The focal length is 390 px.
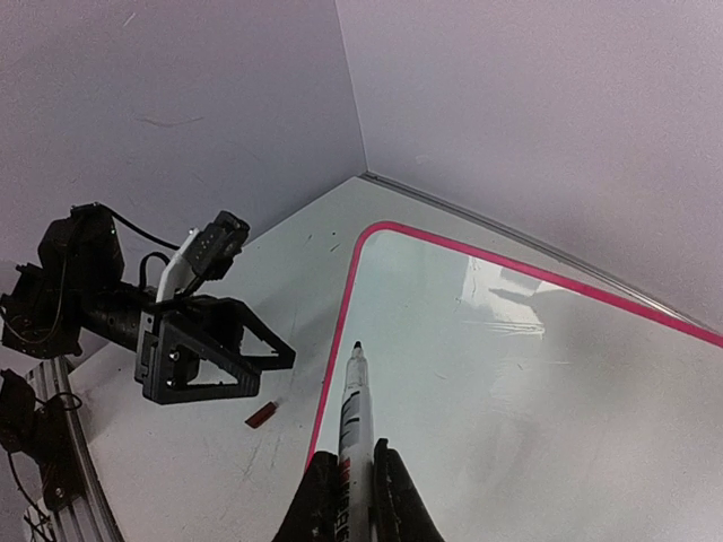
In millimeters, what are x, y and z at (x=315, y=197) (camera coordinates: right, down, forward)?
(-81, -163, 824)

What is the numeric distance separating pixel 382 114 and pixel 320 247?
1.017 ft

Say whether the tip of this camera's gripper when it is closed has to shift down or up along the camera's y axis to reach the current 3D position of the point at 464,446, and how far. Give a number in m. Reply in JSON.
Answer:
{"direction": "down", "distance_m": 0.066}

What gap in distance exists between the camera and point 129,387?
1.666 feet

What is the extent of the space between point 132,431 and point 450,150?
69.0cm

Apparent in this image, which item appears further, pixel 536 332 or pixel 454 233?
pixel 454 233

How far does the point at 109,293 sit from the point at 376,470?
11.85 inches

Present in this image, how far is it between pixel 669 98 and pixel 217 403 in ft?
2.248

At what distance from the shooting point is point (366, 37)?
0.641 meters

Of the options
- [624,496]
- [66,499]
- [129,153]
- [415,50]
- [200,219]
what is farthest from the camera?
[200,219]

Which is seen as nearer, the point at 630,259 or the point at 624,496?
the point at 624,496

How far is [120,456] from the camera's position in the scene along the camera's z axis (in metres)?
0.422

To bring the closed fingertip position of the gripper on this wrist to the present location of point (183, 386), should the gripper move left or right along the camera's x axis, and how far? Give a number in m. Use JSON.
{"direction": "left", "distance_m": 0.124}

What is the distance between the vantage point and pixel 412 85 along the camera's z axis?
0.636 meters

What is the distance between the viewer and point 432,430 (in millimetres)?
249

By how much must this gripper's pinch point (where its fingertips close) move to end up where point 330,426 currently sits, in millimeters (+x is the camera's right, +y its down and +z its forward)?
(-21, 75, 209)

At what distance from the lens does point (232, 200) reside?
69.0cm

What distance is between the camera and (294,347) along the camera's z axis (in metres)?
0.521

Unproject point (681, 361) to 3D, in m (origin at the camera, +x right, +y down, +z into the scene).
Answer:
(0.180, 0.049, 0.156)

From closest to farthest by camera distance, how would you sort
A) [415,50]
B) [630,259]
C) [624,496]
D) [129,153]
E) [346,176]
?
[624,496] < [630,259] < [129,153] < [415,50] < [346,176]

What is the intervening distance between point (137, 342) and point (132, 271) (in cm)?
38.4

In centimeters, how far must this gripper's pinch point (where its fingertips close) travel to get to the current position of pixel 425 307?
15.8

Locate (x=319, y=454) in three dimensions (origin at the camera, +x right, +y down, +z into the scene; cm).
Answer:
(-0.9, 4.6, 9.1)

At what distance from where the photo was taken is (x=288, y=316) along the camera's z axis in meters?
0.566

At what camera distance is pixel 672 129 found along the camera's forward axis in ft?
1.110

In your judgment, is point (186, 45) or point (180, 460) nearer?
point (180, 460)

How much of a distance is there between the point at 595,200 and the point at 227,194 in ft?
2.025
